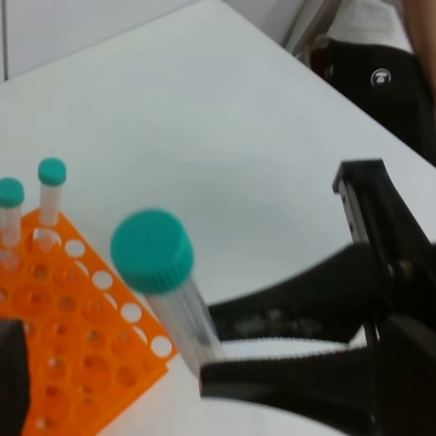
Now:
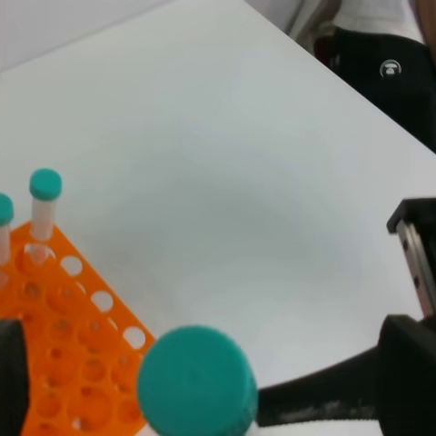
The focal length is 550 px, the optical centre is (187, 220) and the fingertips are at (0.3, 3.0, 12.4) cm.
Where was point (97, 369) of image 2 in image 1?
[98, 340]
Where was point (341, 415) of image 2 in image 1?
[286, 330]
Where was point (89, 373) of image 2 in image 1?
[91, 343]
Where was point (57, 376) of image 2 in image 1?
[63, 349]
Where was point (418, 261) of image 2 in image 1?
[352, 210]
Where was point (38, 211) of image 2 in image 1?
[46, 197]
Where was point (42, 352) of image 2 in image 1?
[49, 328]
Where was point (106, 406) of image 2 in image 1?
[106, 373]
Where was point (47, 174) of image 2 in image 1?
[54, 162]
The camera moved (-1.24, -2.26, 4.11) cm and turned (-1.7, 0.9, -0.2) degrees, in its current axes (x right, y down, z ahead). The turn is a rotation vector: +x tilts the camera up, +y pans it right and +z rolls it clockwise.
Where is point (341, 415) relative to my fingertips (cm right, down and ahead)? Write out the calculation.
Match in image 1: (286, 330)
Lens distortion: small
With the camera's turn undone = (286, 330) rotated by (1.7, -0.9, 0.2) degrees = (276, 313)
Shift in y = 313 - 415 = -102 px
Pixels from centre = 313 - 220 = 93 px
Depth = (focal length · move down - pixels from centre · move ahead) / shift = (550 · (-2.26) - 93 · 4.11) / (-102) = (-1243 - 382.23) / (-102) = -1625.23 / (-102) = 15.9 cm
Right of the camera = (x - centre x) · depth / focal length = (341 - 187) · 15.9 / 550 = 4.5 cm
Down from the camera = (y - centre y) · depth / focal length = (415 - 220) · 15.9 / 550 = 5.6 cm
From the fingertips = (right, down, depth) - fingertips = (4.5, 5.6, 15.9) - (0.3, 3.0, 12.4) = (4.2, 2.6, 3.5) cm
Between the fingers? no
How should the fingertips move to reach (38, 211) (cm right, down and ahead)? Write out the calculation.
Match in image 1: (46, 197)
Lens distortion: small
With the camera's turn undone = (46, 197) rotated by (1.7, -0.9, 0.2) degrees = (37, 180)
Shift in y = 180 - 211 = -31 px
Pixels from centre = 180 - 220 = -40 px
Depth = (focal length · move down - pixels from centre · move ahead) / shift = (550 · (-2.26) - (-40) · 4.11) / (-31) = (-1243 - (-164.4)) / (-31) = -1078.6 / (-31) = 34.8 cm
Right of the camera = (x - centre x) · depth / focal length = (38 - 187) · 34.8 / 550 = -9.4 cm
Down from the camera = (y - centre y) · depth / focal length = (211 - 220) · 34.8 / 550 = -0.6 cm
From the fingertips = (right, down, depth) - fingertips = (-9.4, -0.6, 34.8) - (0.3, 3.0, 12.4) = (-9.7, -3.6, 22.4) cm
Between the fingers? no
